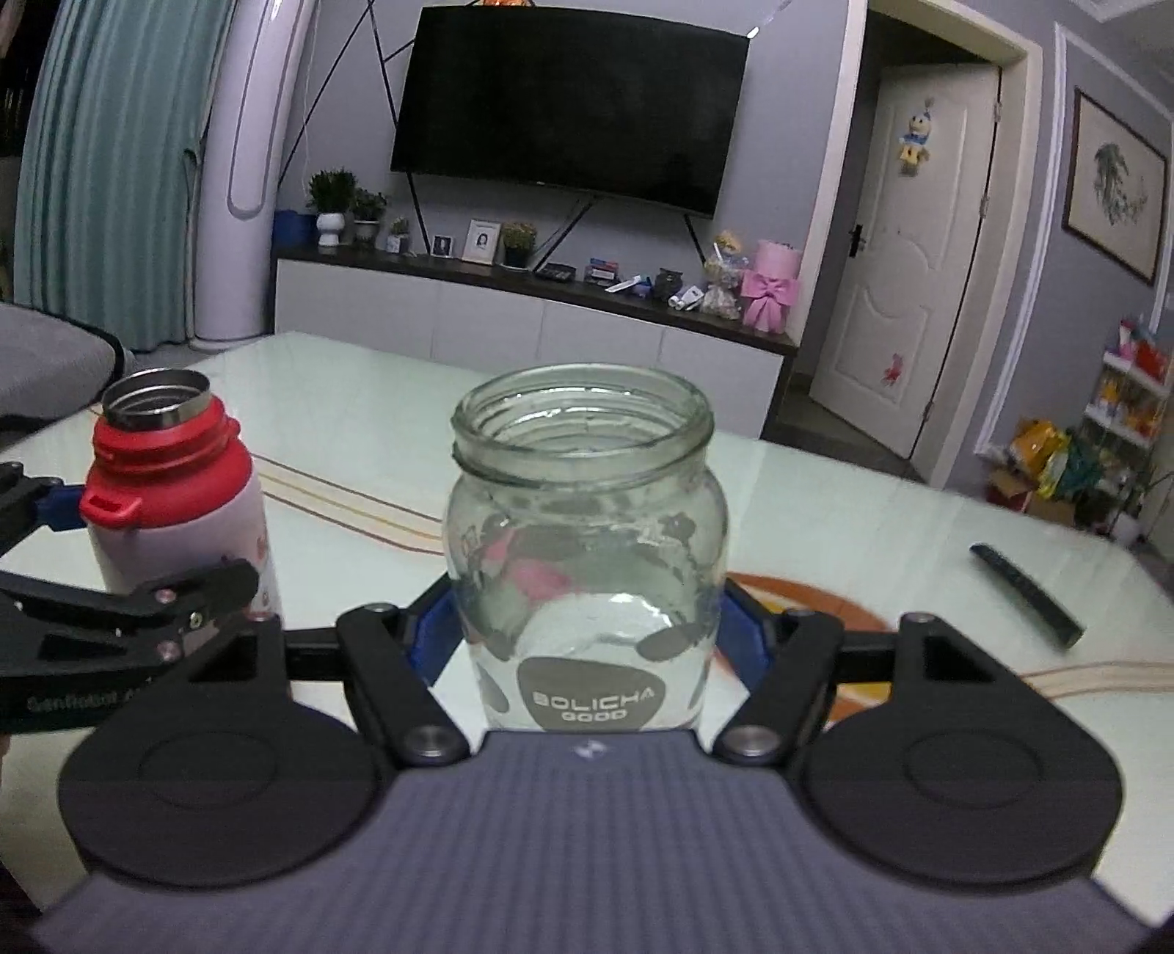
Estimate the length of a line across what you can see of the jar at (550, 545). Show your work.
True span: about 5.5 cm
Opposite edges: (445, 541), (725, 553)
Span in the image = sqrt((725 - 445)^2 + (553 - 541)^2) = 280 px
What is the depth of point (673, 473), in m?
0.09
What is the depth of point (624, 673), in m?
0.10
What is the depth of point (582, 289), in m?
1.70
